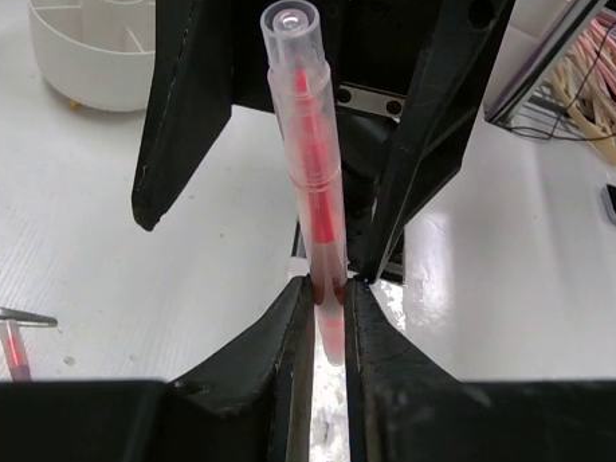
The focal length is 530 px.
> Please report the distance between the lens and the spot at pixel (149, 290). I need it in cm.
Around 47.9 cm
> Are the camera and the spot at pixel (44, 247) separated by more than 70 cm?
Nope
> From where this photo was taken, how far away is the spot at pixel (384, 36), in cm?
Around 19.0 cm
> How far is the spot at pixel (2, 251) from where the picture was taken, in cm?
Around 46.0 cm
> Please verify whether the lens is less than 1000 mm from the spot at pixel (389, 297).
Yep
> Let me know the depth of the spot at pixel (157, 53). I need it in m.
Around 0.154 m
